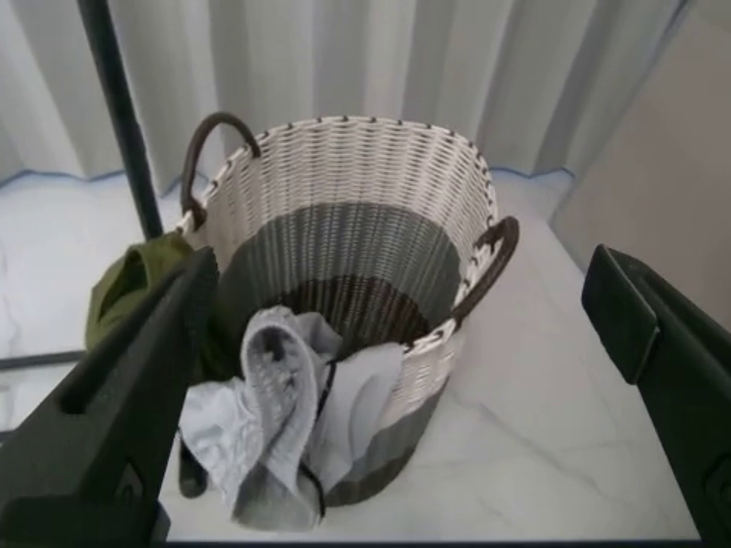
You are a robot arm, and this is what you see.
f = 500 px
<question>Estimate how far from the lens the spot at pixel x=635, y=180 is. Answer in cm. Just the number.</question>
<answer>105.8</answer>
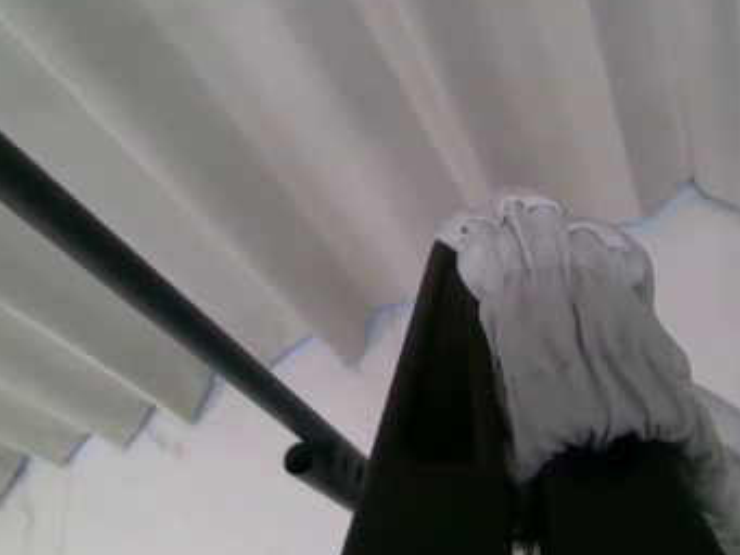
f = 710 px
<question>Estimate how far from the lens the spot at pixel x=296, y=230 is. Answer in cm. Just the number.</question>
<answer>127.2</answer>
